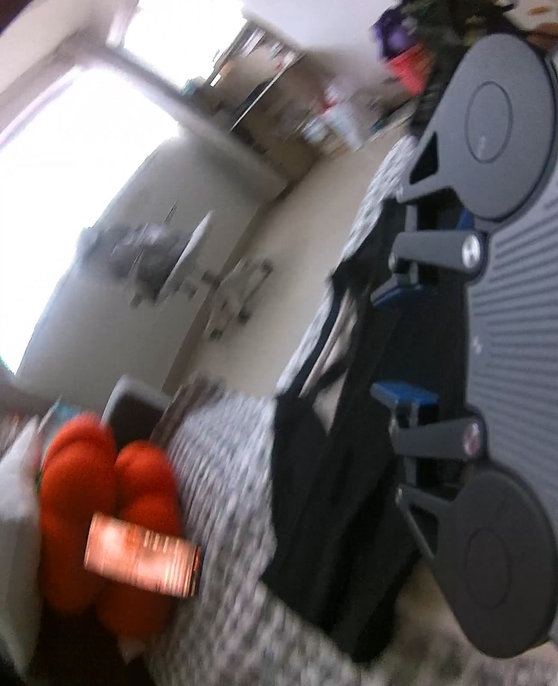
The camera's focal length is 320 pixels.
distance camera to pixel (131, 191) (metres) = 1.91
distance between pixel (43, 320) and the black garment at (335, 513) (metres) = 2.24
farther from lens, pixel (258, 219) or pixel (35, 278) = pixel (258, 219)
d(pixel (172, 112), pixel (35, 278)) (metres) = 1.57
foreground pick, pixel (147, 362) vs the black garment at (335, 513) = black garment at (335, 513)
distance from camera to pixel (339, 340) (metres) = 0.32
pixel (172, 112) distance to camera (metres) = 1.80
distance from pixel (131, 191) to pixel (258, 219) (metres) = 1.06
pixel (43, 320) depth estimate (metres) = 1.60
